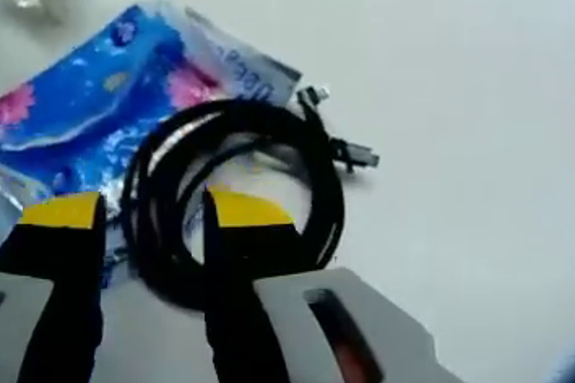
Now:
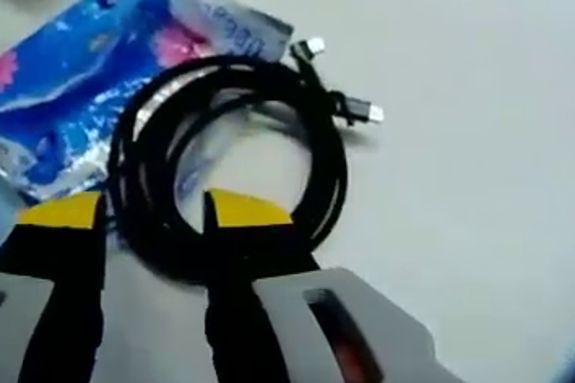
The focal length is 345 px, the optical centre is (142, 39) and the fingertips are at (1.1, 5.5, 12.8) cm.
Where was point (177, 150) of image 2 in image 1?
[187, 192]
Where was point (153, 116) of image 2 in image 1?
[166, 155]
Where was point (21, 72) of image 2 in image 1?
[38, 107]
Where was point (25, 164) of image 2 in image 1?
[41, 198]
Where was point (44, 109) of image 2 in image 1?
[61, 148]
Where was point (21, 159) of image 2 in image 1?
[39, 193]
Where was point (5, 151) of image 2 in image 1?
[23, 186]
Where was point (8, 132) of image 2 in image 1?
[26, 168]
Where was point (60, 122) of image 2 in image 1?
[76, 159]
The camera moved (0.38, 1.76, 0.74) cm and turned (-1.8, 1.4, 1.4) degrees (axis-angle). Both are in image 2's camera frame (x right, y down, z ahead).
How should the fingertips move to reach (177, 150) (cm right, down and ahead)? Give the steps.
Same point in image 1: (187, 192)
Lens distortion: too large to triangulate
Estimated depth ~ 14.4 cm
Right of the camera ~ 1.5 cm
Down from the camera ~ 4.8 cm
From the fingertips = (right, down, depth) - fingertips = (1.5, 4.8, 14.4) - (1.1, 5.5, 12.8) = (0.4, -0.7, 1.6) cm
Would closing now pinch that exact spot? no
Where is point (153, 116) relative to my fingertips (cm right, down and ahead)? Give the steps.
Same point in image 1: (166, 155)
Lens distortion: too large to triangulate
Estimated depth ~ 15.5 cm
Right of the camera = (x - centre x) * depth / focal length = (153 - 142) * 15.5 / 345 = 0.5 cm
Down from the camera = (y - centre y) * depth / focal length = (116 - 39) * 15.5 / 345 = 3.5 cm
From the fingertips = (right, down, depth) - fingertips = (0.5, 3.5, 15.5) - (1.1, 5.5, 12.8) = (-0.6, -2.0, 2.7) cm
Would closing now pinch that exact spot? no
